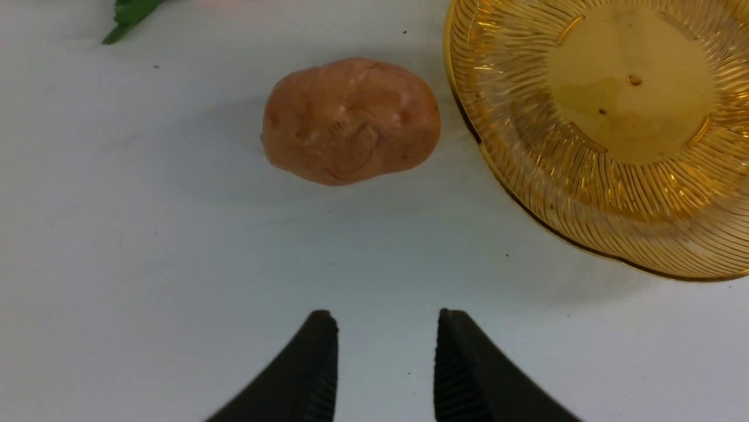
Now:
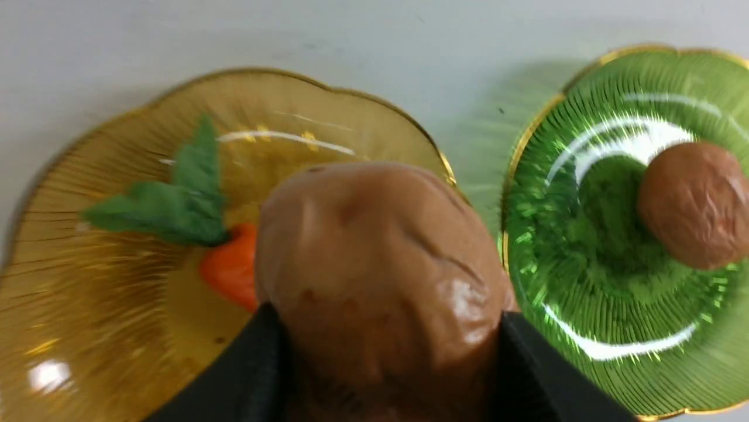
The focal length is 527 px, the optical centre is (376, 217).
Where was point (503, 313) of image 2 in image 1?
on the gripper
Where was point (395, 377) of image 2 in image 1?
moved
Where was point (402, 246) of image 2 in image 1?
moved
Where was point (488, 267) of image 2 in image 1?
moved
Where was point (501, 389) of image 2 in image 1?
on the gripper
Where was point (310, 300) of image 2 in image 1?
moved
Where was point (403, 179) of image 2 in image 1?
moved
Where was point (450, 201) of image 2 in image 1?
moved
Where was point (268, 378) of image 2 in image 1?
on the gripper
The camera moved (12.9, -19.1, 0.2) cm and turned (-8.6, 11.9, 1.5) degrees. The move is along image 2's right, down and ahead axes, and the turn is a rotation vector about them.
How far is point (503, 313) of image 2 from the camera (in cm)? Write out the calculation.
Match in image 1: it moves with the camera, so can't triangulate
Depth by eye: about 11.0 cm
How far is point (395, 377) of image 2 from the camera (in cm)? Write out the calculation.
Match in image 1: it moved, so can't triangulate
Depth by eye: about 9.2 cm
